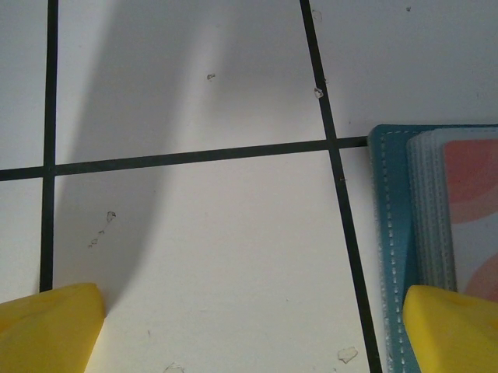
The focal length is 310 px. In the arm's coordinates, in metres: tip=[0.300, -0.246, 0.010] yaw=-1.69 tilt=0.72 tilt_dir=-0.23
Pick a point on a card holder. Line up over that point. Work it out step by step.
Card holder: at (387, 233)
Going straight down, the gripper lands at: (250, 298)
Offset right in the image: about 0.045 m
Offset up in the image: about 0.020 m
Image right, in the arm's axes = (cos(yaw), sin(yaw)) = (cos(-1.69), sin(-1.69)) = (-0.119, -0.993)
Image up, in the arm's axes = (-sin(yaw), cos(yaw)) = (0.993, -0.119)
Move = offset right * image right + offset up * image up = 0.045 * (-0.119, -0.993) + 0.020 * (0.993, -0.119) = (0.015, -0.047) m
Goal = tip + move = (0.300, -0.246) + (0.015, -0.047) = (0.315, -0.293) m
Length of the move = sqrt(0.015^2 + (-0.047)^2) = 0.049 m
Already lined up (within 0.02 m)? 0.049 >= 0.02, so no
